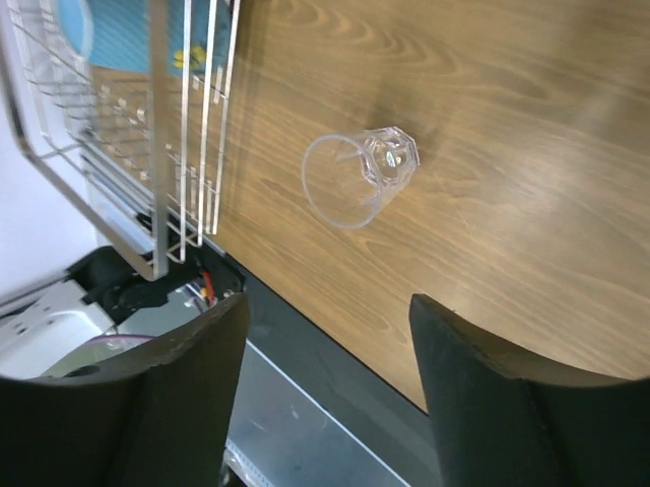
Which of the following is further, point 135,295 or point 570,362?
point 135,295

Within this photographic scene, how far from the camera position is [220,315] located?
0.412ft

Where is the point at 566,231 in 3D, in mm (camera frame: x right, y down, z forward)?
(152, -9, 252)

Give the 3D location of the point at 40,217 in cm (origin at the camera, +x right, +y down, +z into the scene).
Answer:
(-50.4, -5.0, 68.4)

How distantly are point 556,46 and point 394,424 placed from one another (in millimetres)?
380

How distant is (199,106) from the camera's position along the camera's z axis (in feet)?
1.411

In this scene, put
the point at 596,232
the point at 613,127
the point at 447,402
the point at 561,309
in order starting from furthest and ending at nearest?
the point at 561,309 > the point at 596,232 > the point at 613,127 > the point at 447,402

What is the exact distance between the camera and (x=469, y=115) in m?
0.261

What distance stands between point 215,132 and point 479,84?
286mm

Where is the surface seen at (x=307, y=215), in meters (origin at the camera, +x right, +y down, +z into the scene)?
(-0.022, -0.031, 0.395)

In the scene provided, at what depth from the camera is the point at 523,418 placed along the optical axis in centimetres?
6.8

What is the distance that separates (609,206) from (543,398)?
220 millimetres

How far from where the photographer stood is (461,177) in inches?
11.08

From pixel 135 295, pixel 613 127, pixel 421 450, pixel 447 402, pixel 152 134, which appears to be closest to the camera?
pixel 447 402

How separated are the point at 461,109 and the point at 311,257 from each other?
21.3 centimetres

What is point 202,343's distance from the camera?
0.100m

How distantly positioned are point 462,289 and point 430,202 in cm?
7.5

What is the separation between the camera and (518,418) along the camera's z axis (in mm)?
70

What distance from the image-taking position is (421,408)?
0.400m

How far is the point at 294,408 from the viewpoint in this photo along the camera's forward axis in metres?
0.560

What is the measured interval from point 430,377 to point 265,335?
426 millimetres

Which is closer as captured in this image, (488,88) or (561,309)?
(488,88)

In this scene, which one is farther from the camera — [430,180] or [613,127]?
[430,180]
